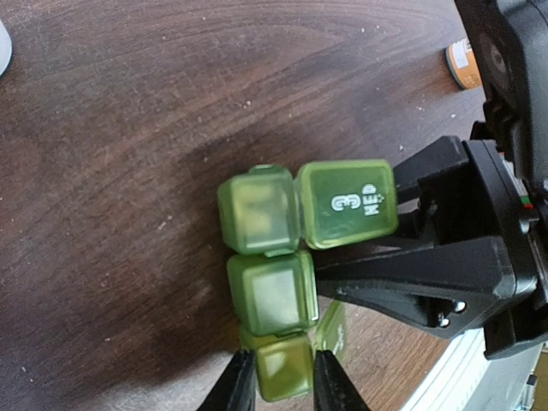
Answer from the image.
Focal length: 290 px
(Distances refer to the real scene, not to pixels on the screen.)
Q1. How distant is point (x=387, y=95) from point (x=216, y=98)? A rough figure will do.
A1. About 12 cm.

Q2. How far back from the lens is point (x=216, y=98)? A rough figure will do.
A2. About 12 cm.

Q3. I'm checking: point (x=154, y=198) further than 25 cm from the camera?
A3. No.

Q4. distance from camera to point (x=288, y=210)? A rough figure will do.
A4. About 9 cm.

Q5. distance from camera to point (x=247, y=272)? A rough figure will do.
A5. About 9 cm.

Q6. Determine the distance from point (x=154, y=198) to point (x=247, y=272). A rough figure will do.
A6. About 5 cm.

